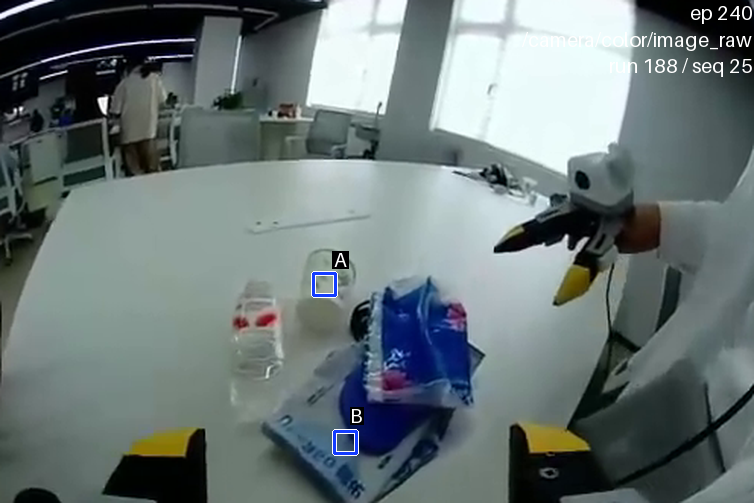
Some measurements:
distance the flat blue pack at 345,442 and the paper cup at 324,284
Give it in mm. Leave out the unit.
176
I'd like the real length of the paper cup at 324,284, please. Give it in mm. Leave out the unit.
104
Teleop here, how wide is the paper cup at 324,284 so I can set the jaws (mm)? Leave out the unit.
59
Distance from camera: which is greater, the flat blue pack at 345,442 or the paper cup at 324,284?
paper cup
